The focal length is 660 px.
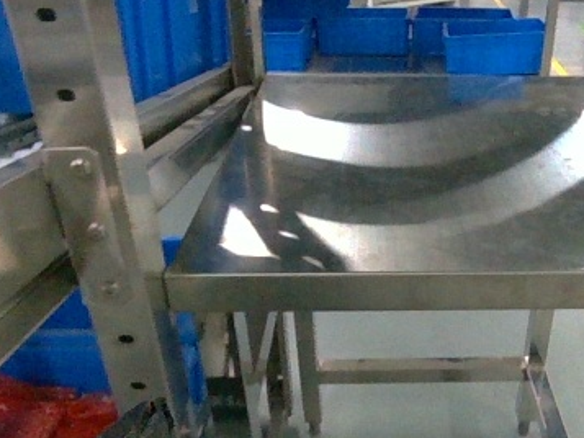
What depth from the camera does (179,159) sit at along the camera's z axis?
655 mm

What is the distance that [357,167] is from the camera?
2.456 feet

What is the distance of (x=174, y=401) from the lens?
56.8 cm

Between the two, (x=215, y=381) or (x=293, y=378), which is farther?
(x=293, y=378)

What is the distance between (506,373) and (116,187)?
1.064 m

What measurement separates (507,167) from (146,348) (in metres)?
0.435

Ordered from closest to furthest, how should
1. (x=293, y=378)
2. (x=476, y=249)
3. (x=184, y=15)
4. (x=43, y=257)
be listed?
(x=43, y=257), (x=476, y=249), (x=184, y=15), (x=293, y=378)

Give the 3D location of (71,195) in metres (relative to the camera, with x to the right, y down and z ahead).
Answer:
(-0.148, -0.015, 0.469)

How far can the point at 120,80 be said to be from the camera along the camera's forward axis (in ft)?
1.528

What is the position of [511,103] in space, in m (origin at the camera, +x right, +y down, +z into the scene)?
(0.315, -0.166, 0.930)

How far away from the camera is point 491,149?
30.45 inches

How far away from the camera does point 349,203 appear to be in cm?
66.1

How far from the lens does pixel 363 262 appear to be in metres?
0.549

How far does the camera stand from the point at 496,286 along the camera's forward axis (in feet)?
1.715

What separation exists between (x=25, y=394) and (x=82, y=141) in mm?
674

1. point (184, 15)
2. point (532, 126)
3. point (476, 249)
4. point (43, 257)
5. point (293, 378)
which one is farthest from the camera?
point (293, 378)

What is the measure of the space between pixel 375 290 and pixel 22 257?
0.853 feet

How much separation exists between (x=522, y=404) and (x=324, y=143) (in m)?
0.885

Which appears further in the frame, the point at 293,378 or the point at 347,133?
the point at 293,378

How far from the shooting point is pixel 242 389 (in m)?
0.614

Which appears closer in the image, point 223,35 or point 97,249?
point 97,249

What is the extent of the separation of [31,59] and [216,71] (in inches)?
24.28

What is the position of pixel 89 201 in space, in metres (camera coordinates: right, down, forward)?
(-0.138, -0.011, 0.472)
